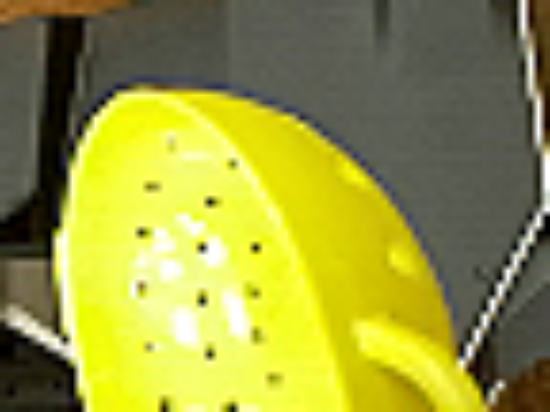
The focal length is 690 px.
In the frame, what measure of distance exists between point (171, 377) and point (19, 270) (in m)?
0.255

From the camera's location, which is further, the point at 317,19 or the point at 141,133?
the point at 317,19

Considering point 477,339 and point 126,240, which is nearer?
point 126,240

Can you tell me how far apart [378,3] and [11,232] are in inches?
14.31

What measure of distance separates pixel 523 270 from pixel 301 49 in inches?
9.03

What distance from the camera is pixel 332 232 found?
14.5cm

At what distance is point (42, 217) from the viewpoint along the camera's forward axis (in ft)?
2.013

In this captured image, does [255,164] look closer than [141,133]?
Yes

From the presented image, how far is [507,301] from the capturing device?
419 millimetres

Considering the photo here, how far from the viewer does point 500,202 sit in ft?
1.391

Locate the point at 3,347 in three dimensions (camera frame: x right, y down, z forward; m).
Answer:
(-0.170, 0.089, 0.443)

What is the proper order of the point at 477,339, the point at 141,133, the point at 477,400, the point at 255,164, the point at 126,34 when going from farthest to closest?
the point at 126,34 > the point at 477,339 > the point at 141,133 > the point at 255,164 > the point at 477,400

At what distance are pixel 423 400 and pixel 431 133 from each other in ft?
1.135

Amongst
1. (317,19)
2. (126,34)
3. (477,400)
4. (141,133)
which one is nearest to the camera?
(477,400)

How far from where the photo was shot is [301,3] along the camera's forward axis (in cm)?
52.6

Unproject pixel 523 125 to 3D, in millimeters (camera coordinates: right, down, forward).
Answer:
(157, -51, 429)

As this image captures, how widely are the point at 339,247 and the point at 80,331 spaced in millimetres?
109

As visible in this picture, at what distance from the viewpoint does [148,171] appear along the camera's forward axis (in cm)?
20.8

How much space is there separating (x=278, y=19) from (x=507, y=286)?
267 mm

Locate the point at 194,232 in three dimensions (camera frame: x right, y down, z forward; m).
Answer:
(-0.024, 0.008, 0.209)

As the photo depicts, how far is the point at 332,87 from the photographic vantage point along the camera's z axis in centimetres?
49.9

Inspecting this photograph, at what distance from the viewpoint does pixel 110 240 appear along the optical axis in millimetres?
217

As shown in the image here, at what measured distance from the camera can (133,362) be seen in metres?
0.213
